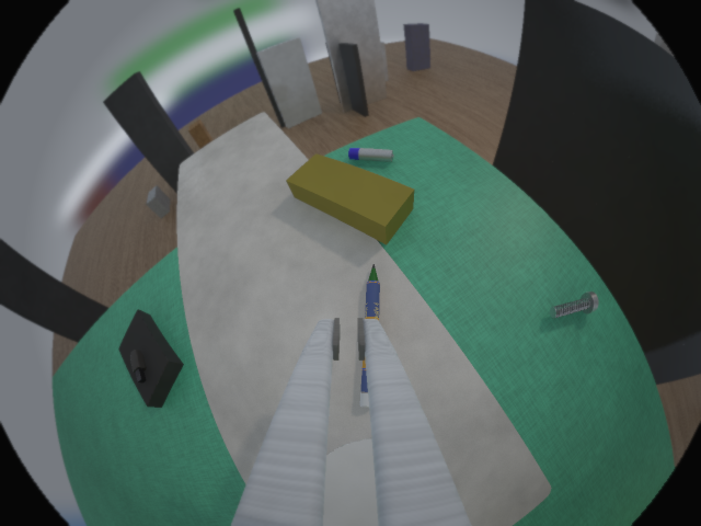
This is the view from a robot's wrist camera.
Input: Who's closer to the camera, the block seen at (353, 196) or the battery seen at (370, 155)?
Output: the block
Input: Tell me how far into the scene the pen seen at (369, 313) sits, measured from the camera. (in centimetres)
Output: 16.6 centimetres
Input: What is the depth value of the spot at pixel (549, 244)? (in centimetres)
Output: 17.4 centimetres
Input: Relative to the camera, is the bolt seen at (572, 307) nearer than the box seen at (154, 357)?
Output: yes
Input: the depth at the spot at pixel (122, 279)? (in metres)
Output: 1.477 metres
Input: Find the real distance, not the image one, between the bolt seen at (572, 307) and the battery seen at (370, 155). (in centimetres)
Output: 24.9 centimetres
